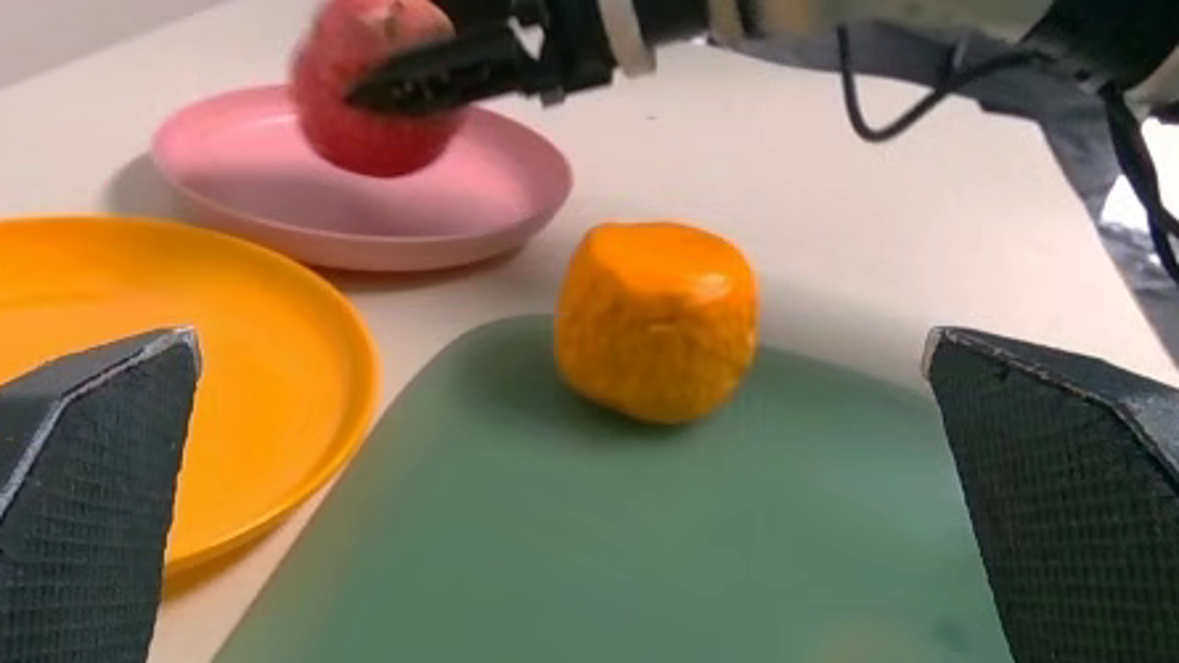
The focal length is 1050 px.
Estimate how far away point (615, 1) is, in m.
0.364
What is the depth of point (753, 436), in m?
0.340
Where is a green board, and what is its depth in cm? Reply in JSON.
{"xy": [570, 656], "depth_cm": 25.5}
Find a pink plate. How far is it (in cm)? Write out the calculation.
Location: (237, 152)
Edges: (155, 159), (558, 206)
Size in the image = √((558 − 155)² + (206 − 159)²) = 406 px
Physical size ≈ 17.9 cm
Distance = focal length × physical size / size in the image = 1050 × 17.9 / 406 = 46.3 cm
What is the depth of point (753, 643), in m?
0.263
